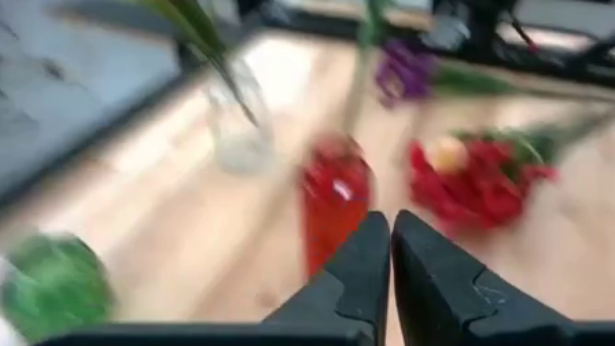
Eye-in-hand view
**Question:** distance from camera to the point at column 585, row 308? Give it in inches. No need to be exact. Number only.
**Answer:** 13

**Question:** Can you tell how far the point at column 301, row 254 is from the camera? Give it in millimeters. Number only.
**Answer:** 399

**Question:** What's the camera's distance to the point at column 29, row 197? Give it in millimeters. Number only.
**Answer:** 474

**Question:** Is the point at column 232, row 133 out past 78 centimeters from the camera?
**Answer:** no

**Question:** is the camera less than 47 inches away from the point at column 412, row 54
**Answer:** yes

